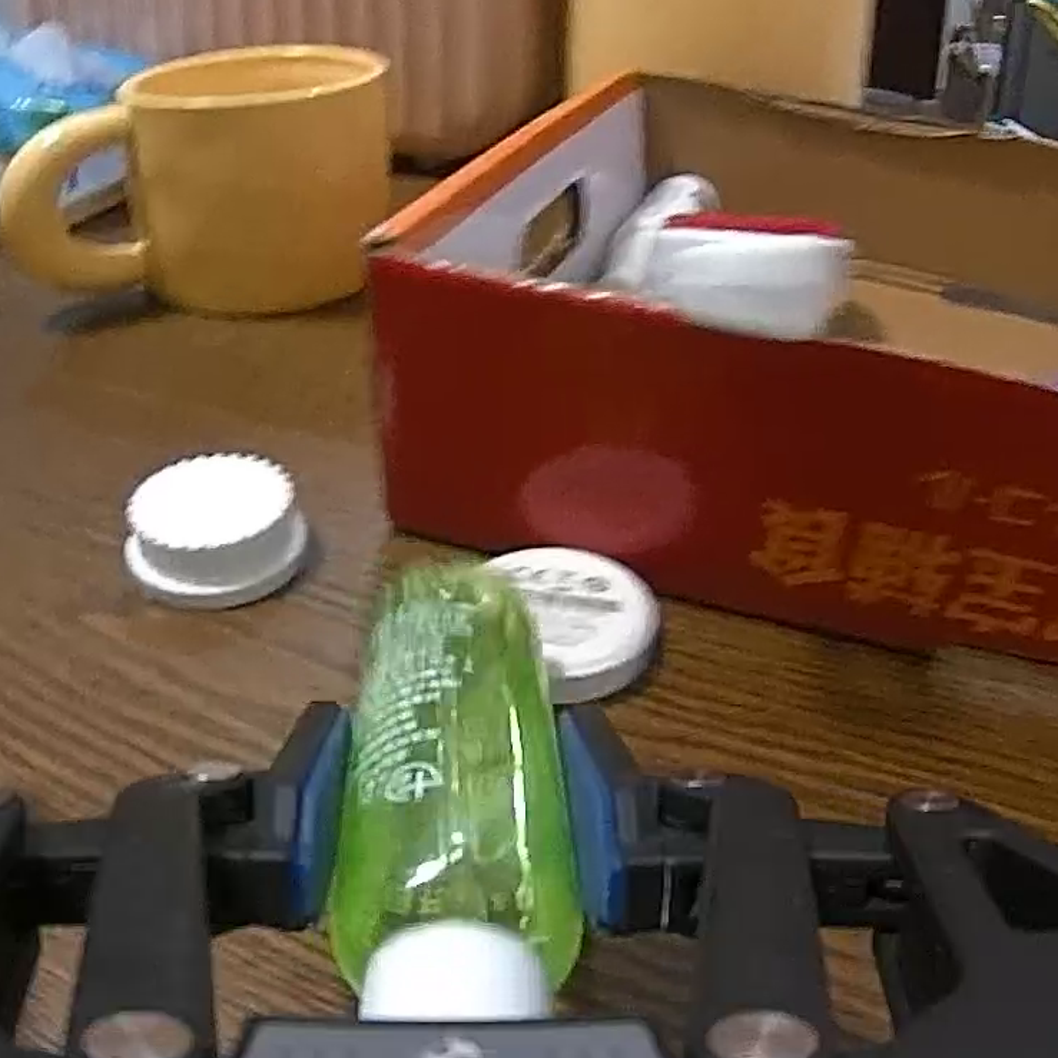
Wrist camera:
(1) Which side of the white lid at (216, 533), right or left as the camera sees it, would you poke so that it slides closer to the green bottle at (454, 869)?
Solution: left
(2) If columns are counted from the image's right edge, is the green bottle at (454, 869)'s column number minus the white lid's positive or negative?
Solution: negative
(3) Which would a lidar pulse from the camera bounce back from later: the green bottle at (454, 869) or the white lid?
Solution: the white lid
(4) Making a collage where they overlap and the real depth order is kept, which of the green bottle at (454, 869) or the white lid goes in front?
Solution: the green bottle
